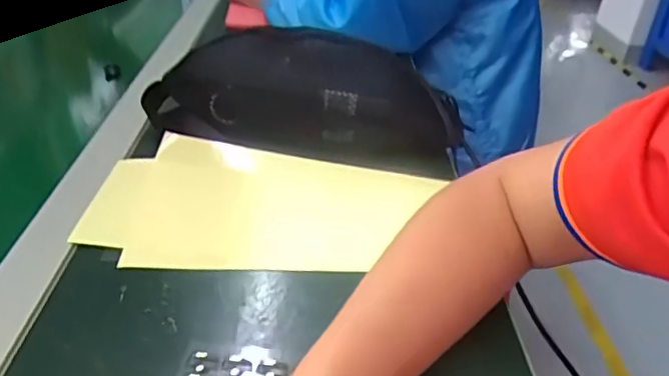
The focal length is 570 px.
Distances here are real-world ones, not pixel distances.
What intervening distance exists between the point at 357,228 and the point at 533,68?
1.574 feet

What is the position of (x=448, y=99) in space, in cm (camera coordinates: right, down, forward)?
(11.2, -8.7, 56.2)

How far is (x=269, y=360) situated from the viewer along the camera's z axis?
1.099ft

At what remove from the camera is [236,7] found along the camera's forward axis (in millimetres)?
956

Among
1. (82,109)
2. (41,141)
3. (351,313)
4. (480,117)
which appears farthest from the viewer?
(82,109)

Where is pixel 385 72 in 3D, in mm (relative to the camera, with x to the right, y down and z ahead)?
(50, -114, 564)

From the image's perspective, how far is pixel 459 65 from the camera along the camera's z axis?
0.888 m

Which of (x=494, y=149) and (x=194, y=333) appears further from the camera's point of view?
(x=494, y=149)

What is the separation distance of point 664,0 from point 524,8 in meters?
2.014

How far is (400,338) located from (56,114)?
3.866 feet

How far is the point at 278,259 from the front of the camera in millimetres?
600

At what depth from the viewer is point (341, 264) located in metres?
0.602

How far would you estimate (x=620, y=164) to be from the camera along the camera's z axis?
0.262 metres

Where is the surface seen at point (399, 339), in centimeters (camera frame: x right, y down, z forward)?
(3.7, 8.7, 33.0)

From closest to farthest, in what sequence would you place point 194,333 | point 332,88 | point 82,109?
point 194,333
point 332,88
point 82,109

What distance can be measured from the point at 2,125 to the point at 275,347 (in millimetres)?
1182

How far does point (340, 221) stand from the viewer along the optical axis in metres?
0.567

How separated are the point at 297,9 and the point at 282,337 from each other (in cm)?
58.0

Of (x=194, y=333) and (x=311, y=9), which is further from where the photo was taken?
(x=311, y=9)

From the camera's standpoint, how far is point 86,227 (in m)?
0.551

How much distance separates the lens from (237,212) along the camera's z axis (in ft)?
1.848

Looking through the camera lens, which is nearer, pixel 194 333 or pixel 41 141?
pixel 194 333

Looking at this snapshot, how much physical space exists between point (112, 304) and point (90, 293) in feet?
0.060
